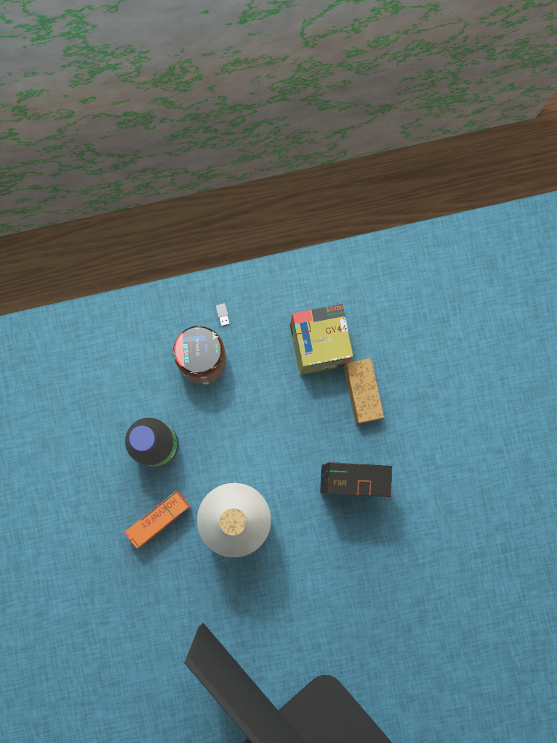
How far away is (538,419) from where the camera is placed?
5.586ft

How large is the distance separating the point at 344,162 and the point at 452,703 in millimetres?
1168

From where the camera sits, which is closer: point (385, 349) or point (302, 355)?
point (302, 355)

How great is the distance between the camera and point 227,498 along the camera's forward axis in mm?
1420

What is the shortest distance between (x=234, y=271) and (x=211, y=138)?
1.483 ft

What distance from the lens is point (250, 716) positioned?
1327mm

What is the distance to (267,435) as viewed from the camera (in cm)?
169.3

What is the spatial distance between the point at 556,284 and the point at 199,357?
530mm

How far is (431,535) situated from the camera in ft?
5.53

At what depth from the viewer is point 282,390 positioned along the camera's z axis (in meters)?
1.70

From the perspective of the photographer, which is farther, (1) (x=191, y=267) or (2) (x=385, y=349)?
(1) (x=191, y=267)

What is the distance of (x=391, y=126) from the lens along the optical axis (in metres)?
2.27

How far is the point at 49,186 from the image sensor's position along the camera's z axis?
2.15m

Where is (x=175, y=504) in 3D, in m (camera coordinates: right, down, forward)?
(-0.135, 0.175, 1.609)

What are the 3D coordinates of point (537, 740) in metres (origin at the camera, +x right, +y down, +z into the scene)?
(0.353, 0.502, 1.661)

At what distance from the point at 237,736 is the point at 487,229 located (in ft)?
2.56

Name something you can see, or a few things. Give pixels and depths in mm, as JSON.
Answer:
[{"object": "USB stick", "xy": [223, 314], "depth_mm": 1698}]

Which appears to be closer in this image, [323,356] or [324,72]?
[323,356]
